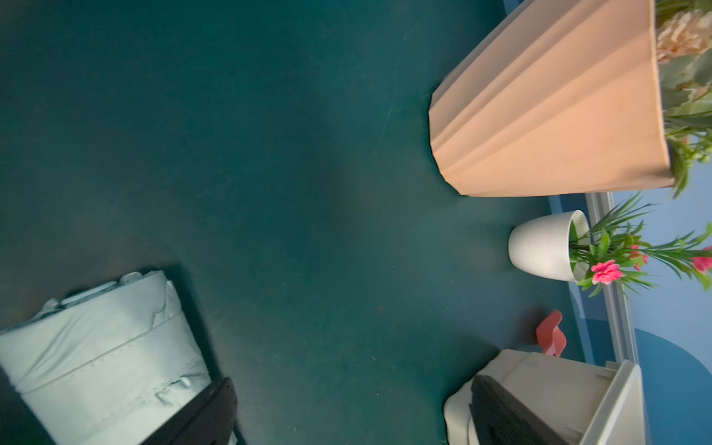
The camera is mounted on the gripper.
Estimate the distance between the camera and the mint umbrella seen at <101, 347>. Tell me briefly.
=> Estimated at 123 mm.
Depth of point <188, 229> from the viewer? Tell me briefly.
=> Roughly 171 mm from the viewpoint.
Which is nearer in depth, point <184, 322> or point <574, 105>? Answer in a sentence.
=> It looks like point <184, 322> is nearer.
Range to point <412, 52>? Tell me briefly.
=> About 285 mm.
